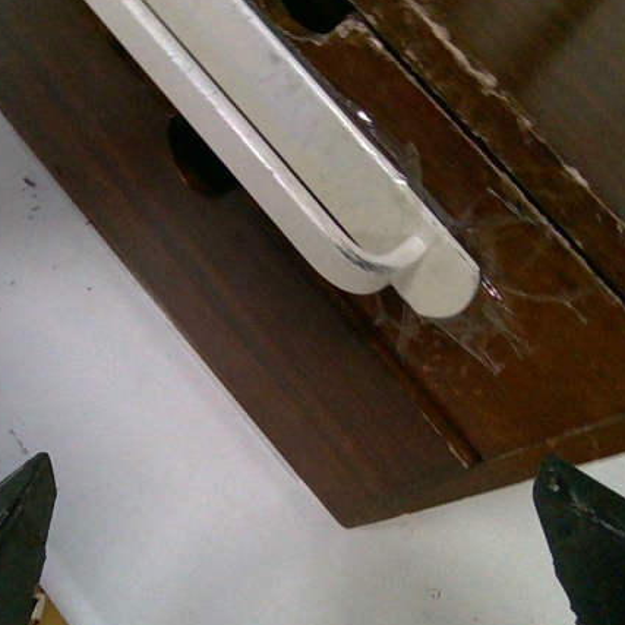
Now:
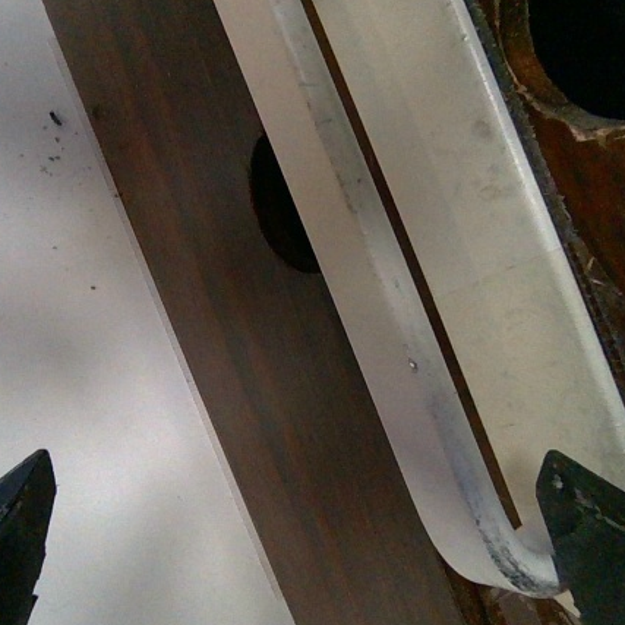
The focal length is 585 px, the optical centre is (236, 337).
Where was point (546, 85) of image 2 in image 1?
[298, 28]
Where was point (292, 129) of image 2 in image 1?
[173, 83]
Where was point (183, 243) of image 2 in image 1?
[144, 228]
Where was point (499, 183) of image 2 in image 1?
[293, 82]
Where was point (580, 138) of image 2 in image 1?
[319, 44]
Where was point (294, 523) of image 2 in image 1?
[283, 398]
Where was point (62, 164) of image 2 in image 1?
[42, 211]
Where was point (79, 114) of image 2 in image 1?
[45, 175]
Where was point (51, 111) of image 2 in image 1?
[25, 178]
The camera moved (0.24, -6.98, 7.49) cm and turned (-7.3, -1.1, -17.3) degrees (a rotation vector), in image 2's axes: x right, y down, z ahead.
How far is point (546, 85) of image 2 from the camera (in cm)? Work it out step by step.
In image 1: (298, 28)
Lens distortion: small
Without the rotation = (298, 28) rotated by (7.3, 1.1, 17.3) degrees = (423, -37)
Shift in x = 423 - 546 = -123 px
Pixels from centre = 423 - 236 = 187 px
Depth = (focal length * move right - pixels from centre * move ahead) / shift = (585 * 0.24 - 187 * 7.49) / (-123) = (140.4 - 1400.63) / (-123) = -1260.23 / (-123) = 10.2 cm
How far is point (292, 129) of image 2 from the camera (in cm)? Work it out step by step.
In image 1: (173, 83)
Lens distortion: small
Without the rotation = (173, 83) rotated by (7.3, 1.1, 17.3) degrees = (276, -16)
Shift in y = -16 - 129 = -145 px
Pixels from centre = -16 - 337 = -353 px
Depth = (focal length * move down - pixels from centre * move ahead) / shift = (585 * (-6.98) - (-353) * 7.49) / (-145) = (-4083.3 - (-2643.97)) / (-145) = -1439.33 / (-145) = 9.9 cm
